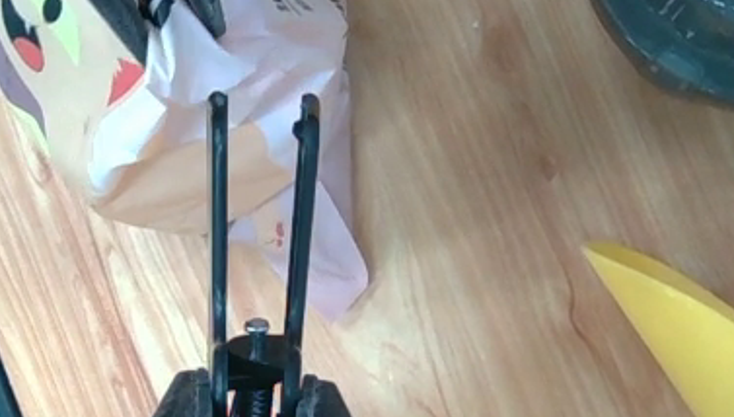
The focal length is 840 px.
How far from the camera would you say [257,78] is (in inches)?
9.34

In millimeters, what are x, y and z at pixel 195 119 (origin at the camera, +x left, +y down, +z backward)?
(47, -24, -228)

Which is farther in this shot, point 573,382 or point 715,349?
point 573,382

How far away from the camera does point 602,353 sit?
0.336 m

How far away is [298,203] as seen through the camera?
0.138m

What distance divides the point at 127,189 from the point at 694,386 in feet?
0.639

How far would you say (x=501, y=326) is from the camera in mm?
343

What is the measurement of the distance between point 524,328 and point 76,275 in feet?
0.655

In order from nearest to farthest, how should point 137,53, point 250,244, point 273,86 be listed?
1. point 137,53
2. point 273,86
3. point 250,244

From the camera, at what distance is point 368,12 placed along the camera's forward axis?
35.8 centimetres

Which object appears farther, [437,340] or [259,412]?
[437,340]

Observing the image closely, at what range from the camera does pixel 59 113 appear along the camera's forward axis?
27.6cm

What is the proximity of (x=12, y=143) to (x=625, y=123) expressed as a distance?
0.878ft

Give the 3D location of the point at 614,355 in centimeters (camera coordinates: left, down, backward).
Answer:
(-9.5, 5.8, -33.5)

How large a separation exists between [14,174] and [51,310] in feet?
0.220

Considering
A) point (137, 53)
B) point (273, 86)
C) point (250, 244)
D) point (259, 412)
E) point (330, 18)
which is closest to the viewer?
point (259, 412)

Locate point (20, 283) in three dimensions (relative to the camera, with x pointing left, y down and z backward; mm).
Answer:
(165, 35, -378)

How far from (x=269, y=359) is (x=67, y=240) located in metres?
0.271

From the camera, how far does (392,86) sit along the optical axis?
0.355 metres

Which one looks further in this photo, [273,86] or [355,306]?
[355,306]

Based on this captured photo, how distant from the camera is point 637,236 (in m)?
0.337

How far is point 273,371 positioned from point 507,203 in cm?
22.3

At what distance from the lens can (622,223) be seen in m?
0.338
